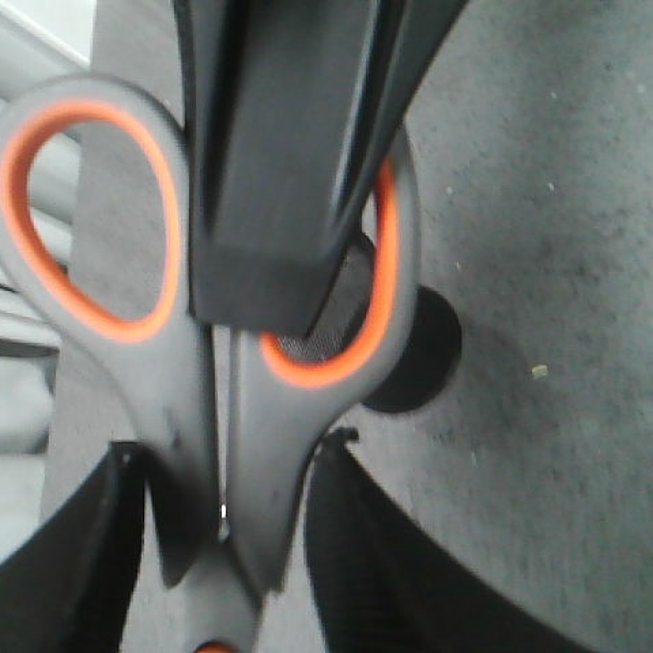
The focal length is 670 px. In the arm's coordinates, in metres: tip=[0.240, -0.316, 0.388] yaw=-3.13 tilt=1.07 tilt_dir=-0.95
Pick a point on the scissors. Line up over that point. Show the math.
Scissors: at (225, 547)
Where the gripper would land: (228, 490)
Gap right in the picture ≈ -0.005 m
Gap up in the picture ≈ -0.009 m
Picture right, in the arm's axes = (cos(yaw), sin(yaw)) = (cos(-3.13), sin(-3.13)) = (-1.000, -0.012)
Picture up, in the arm's axes = (-sin(yaw), cos(yaw)) = (0.012, -1.000)
Move = gap right × picture right + gap up × picture up = -0.005 × (-1.000, -0.012) + (-0.009) × (0.012, -1.000) = (0.005, 0.009) m
Goal = tip + move = (0.240, -0.316) + (0.005, 0.009) = (0.245, -0.307) m
Length of the move = √(0.005² + 0.009²) = 0.010 m
Lined up before moving (within 0.02 m)? 0.010 < 0.02, so yes
